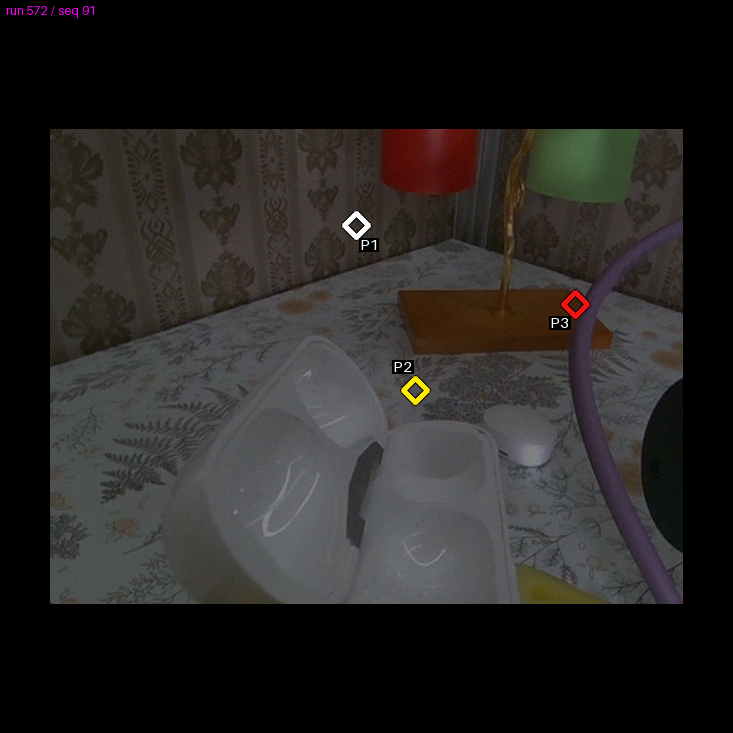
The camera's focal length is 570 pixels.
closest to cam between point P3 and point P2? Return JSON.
{"value": "point P2"}

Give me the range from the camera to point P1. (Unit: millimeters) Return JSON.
{"value_mm": 767}

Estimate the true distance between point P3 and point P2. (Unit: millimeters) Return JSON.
{"value_mm": 255}

